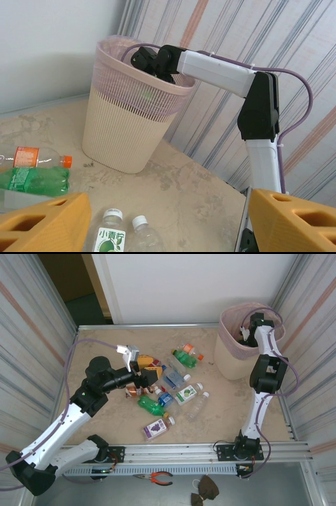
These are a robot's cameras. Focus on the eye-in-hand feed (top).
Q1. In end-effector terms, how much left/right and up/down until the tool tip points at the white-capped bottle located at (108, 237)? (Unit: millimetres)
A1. Left by 109 millimetres, down by 286 millimetres

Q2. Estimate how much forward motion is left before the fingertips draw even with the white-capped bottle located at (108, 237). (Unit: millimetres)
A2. 181 millimetres

